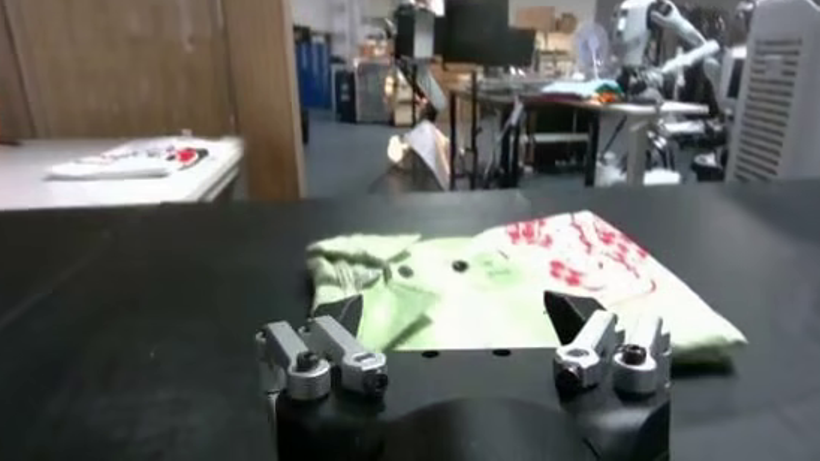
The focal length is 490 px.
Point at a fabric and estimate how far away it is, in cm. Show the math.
Location: (451, 291)
Edge pixels: (312, 273), (690, 290)
Size in pixels = sqrt((690 - 312)^2 + (290 - 273)^2) = 378 px
Real size: about 31.1 cm
Depth = focal length * real size / size in pixels = 490 * 31.1 / 378 = 40.3 cm
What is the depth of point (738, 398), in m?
0.313
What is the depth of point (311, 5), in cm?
743.0
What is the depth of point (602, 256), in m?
0.431
